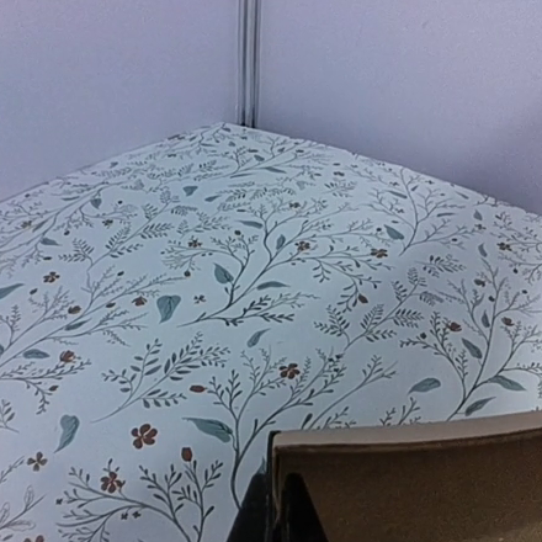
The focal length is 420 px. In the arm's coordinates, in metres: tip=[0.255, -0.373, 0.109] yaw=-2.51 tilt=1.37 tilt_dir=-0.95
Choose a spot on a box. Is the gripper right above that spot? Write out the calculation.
Box: pixel (514, 495)
Spot straight below the gripper: (277, 493)
Offset right in the image ≈ 0.072 m
Offset up in the image ≈ -0.001 m
Image right, in the arm's axes = (cos(yaw), sin(yaw)) = (cos(-2.51), sin(-2.51)) = (-0.807, -0.590)
Image up, in the arm's axes = (-sin(yaw), cos(yaw)) = (0.590, -0.807)
Move = offset right × image right + offset up × image up = 0.072 × (-0.807, -0.590) + (-0.001) × (0.590, -0.807) = (-0.059, -0.042) m
New position = tip + move = (0.255, -0.373) + (-0.059, -0.042) = (0.196, -0.415) m
Distance to move = √((-0.059)² + (-0.042)²) = 0.072 m
Lined up (within 0.02 m)? 0.072 ≥ 0.02, so no
